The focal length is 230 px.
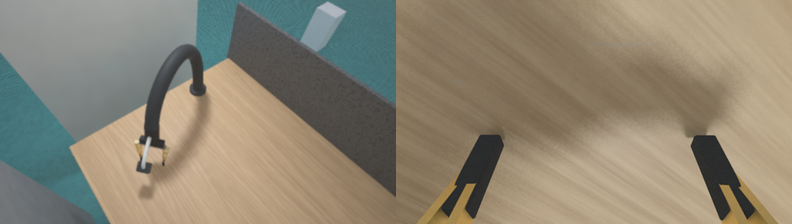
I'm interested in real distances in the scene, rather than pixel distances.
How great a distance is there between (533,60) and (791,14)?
0.342ft

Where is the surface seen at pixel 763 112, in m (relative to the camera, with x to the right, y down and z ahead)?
(0.079, 0.000, 0.107)

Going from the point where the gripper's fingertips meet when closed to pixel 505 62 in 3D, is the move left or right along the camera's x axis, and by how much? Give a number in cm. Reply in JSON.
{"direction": "left", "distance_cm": 3.9}

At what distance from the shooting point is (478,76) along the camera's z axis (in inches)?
3.92

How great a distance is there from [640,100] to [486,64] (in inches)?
2.72

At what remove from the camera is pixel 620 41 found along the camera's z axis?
94mm

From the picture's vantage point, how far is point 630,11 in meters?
0.09

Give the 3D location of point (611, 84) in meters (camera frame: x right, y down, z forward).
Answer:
(0.008, -0.012, 0.101)

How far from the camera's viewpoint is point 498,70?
0.324 feet

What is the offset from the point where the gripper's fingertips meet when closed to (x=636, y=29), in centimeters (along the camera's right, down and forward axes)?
(1.6, -4.6, -1.5)

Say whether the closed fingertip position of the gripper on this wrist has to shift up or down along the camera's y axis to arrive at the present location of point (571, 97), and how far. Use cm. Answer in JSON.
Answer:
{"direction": "up", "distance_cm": 2.0}

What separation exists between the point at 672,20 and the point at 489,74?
0.259 ft

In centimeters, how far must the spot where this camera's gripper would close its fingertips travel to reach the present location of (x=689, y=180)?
5.7

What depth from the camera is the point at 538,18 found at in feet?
0.30

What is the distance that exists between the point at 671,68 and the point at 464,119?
9.7cm

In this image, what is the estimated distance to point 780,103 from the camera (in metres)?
0.10

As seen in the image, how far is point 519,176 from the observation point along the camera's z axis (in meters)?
0.12

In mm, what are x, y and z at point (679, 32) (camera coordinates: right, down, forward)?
(34, -32, 93)

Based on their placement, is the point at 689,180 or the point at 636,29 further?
the point at 689,180

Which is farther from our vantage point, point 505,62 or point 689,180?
point 689,180

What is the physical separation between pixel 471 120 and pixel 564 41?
0.189 ft

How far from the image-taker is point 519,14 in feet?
0.29

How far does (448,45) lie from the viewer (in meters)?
0.09

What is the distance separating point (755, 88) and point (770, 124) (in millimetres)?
22
